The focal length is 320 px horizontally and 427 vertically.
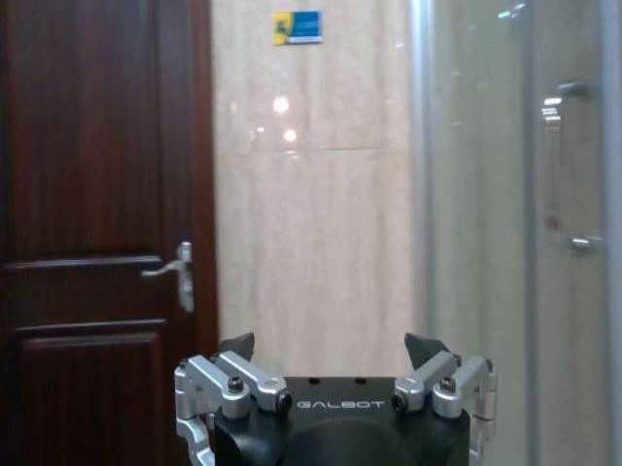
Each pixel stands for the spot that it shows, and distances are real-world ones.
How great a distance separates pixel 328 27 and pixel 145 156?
581 millimetres

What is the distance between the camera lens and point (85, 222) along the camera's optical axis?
91.0 centimetres

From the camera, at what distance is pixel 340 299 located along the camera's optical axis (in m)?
0.83

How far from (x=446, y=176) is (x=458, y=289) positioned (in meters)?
0.22

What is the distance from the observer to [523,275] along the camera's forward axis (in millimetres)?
461

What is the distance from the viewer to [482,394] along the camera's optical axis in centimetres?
16.4

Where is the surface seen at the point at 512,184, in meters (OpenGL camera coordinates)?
(0.316, 0.065, -0.502)

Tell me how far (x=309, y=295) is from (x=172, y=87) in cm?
59.1

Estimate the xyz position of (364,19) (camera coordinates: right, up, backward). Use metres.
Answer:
(0.132, 0.429, -0.824)

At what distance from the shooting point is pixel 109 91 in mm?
904

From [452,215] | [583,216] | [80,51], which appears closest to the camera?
[583,216]

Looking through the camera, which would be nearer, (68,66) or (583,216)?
(583,216)

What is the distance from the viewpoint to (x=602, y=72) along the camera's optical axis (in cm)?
37.0

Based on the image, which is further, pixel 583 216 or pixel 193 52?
pixel 193 52

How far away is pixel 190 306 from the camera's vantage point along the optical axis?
0.91 meters

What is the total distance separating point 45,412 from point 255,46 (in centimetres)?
98.5

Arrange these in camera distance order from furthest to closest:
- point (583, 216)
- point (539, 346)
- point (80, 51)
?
1. point (80, 51)
2. point (539, 346)
3. point (583, 216)

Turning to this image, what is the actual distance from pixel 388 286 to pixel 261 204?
36.6cm

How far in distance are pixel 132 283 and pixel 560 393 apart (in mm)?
987

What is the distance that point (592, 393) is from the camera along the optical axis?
37.9cm

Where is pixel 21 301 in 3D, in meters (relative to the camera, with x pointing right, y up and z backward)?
(-0.840, -0.134, -0.907)

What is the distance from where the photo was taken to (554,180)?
399mm
